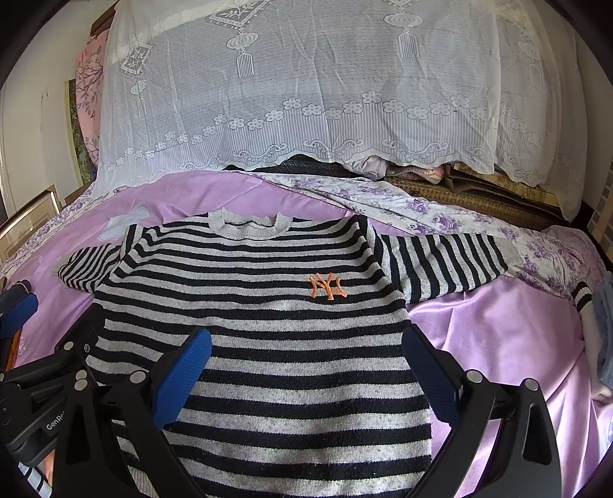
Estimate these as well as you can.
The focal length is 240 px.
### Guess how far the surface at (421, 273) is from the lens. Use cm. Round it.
about 30 cm

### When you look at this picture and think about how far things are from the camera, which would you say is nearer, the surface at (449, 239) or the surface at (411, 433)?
the surface at (411, 433)

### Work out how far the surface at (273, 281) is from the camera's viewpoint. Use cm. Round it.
about 30 cm

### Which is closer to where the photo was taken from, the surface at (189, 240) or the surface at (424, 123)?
the surface at (189, 240)

